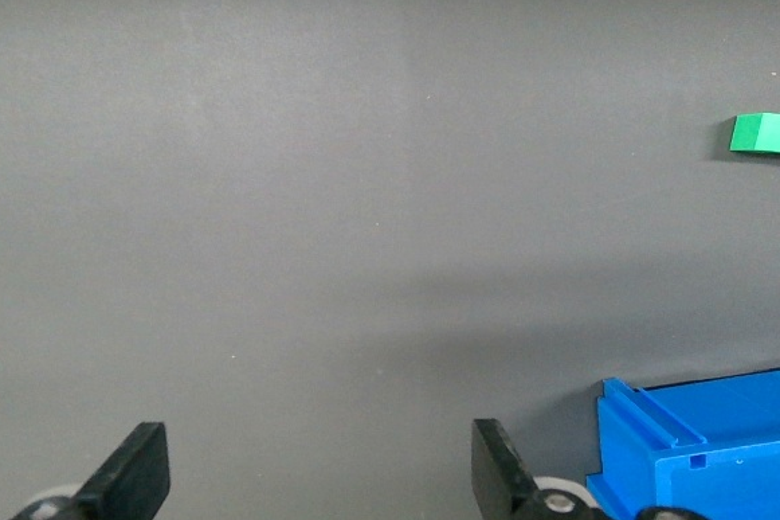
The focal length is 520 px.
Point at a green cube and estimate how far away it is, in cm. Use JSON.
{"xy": [760, 132], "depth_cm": 48.9}
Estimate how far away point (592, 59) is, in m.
0.51
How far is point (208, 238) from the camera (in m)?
0.54
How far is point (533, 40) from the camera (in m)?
0.50
